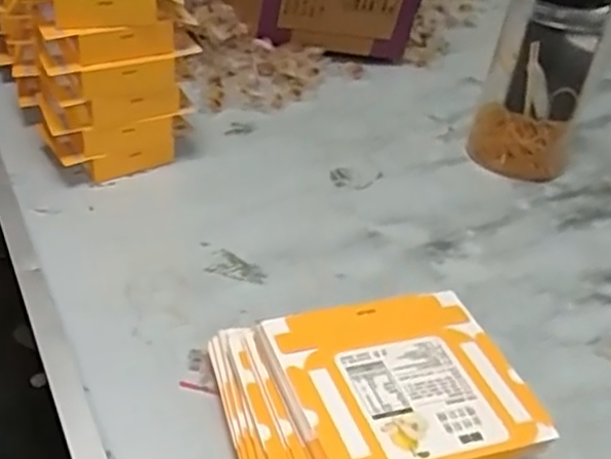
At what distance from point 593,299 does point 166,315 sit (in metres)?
0.40

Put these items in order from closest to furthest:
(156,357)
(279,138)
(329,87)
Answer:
(156,357) < (279,138) < (329,87)

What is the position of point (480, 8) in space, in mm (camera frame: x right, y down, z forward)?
(291, -384, 1290)

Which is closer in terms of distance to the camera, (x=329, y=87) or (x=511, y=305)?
(x=511, y=305)

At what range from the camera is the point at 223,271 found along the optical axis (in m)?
0.68

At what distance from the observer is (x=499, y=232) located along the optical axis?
30.86 inches

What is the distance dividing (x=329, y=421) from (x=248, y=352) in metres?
0.09

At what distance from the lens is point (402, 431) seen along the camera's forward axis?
48.9 cm

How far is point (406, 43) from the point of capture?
108.7cm

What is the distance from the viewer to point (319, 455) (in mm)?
469

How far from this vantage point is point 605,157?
3.054 ft

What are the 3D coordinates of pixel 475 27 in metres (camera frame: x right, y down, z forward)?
(0.273, -0.340, 1.245)

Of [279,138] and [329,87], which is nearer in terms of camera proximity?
[279,138]

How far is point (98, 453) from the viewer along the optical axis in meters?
0.50

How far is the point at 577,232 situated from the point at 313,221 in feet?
0.90

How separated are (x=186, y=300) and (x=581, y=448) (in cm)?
33.5

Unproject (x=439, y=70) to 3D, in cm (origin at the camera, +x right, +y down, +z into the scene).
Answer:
(18.8, -23.6, 108.7)

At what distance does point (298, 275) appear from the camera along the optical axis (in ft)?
2.26

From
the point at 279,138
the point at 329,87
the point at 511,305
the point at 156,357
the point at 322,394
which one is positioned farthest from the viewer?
the point at 329,87

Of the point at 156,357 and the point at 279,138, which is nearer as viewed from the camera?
the point at 156,357

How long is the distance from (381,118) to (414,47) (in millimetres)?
214

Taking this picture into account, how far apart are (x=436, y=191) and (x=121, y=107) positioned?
366mm

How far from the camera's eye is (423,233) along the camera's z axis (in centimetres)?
76.7
